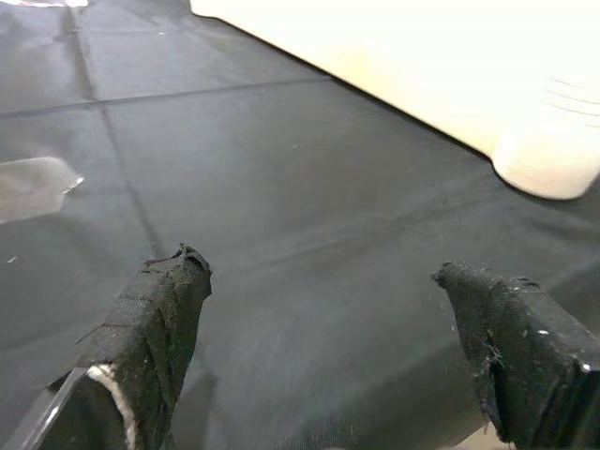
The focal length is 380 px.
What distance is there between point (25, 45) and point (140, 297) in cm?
43.1

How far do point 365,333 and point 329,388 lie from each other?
0.094 ft

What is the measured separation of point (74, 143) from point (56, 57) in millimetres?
171

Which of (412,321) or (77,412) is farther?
(412,321)

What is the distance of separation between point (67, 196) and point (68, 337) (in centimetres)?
9.6

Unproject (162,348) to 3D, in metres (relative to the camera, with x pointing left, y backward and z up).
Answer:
(0.026, -0.073, -0.023)

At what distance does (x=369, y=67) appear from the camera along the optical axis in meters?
0.323

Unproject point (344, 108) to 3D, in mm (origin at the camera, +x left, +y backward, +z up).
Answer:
(-38, -321, 99)

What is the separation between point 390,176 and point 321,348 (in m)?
0.135

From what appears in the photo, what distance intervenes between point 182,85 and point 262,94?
2.82 inches

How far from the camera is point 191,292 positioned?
89 mm

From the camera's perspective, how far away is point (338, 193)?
230 mm

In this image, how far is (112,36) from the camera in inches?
16.38

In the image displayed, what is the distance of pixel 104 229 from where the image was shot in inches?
7.61

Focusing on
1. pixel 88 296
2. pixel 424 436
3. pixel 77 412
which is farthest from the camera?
pixel 88 296

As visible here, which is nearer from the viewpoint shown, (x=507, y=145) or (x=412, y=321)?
(x=412, y=321)

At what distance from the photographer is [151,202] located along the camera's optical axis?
0.697 ft

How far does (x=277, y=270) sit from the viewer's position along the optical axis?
0.180 m

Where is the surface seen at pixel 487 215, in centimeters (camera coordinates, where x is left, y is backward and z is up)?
(-11.0, -22.1, 0.6)

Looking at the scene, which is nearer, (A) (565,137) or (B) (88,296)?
(B) (88,296)

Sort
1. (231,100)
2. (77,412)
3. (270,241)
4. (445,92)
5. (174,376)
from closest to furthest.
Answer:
(77,412) → (174,376) → (270,241) → (445,92) → (231,100)

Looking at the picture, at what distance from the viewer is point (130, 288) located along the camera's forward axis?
78 millimetres

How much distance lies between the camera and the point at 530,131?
0.729 feet
